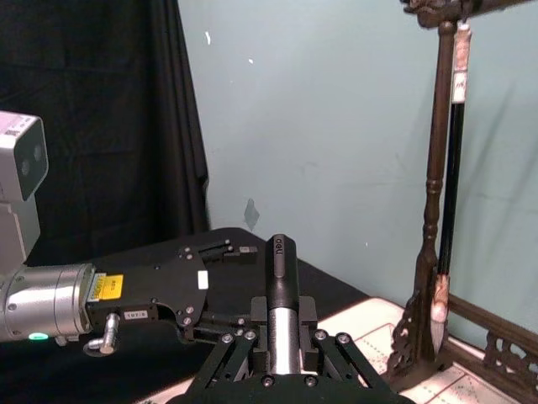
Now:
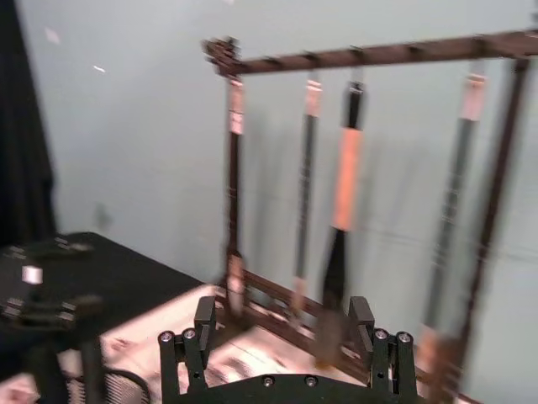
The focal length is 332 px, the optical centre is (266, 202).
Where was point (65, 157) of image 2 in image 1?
[216, 155]
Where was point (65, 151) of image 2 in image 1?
[216, 148]
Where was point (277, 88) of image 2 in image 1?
[494, 42]
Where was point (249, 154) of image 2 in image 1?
hidden
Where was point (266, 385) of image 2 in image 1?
on the gripper
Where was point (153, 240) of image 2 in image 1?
[304, 240]
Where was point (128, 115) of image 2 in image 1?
[280, 106]
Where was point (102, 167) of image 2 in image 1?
[252, 163]
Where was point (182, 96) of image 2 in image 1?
[345, 76]
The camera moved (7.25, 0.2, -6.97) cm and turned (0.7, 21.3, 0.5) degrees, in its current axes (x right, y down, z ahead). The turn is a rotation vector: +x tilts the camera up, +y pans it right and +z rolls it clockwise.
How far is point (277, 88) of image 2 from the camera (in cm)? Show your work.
Same point in image 1: (494, 42)
Lens distortion: small
Without the rotation = (494, 42) rotated by (-0.7, -21.3, -0.5) degrees = (342, 70)
Shift in x = 342 - 277 = 65 px
Pixels from centre = 342 - 266 = 76 px
Depth = (focal length · move right - pixels from centre · move ahead) / shift = (332 · 7.25 - 76 · (-6.97)) / 65 = (2407 - (-529.72)) / 65 = 2936.72 / 65 = 45.2 cm
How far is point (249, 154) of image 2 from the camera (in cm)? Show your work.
Same point in image 1: hidden, so can't triangulate
Estimated depth ≈ 49.3 cm
